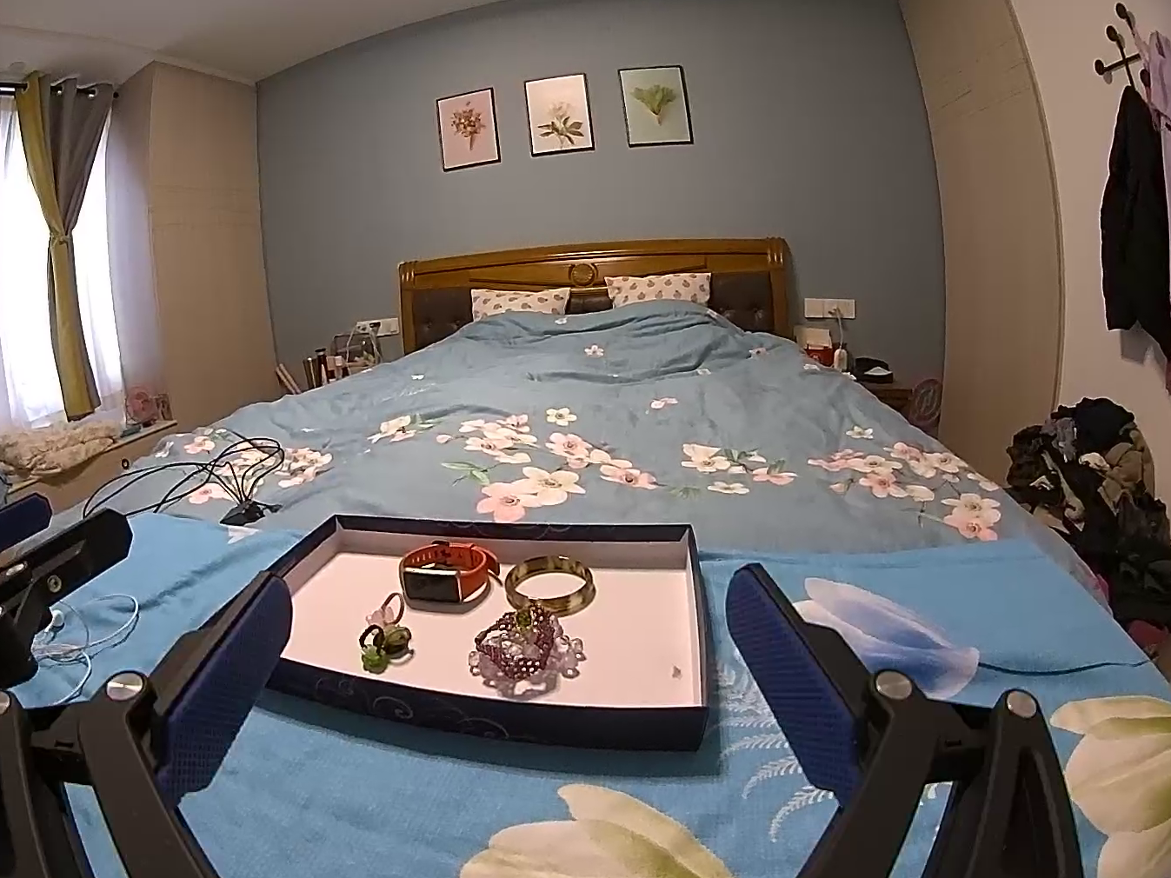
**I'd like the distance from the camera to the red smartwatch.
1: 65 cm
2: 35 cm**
2

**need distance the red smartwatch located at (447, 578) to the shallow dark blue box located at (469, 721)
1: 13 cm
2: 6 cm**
1

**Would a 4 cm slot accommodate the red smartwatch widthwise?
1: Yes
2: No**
2

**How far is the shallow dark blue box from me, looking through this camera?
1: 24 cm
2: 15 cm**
1

